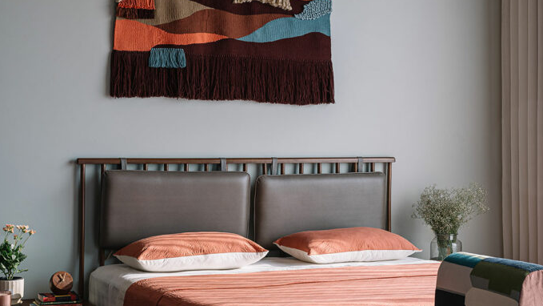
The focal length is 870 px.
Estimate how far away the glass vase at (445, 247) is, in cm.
531.2
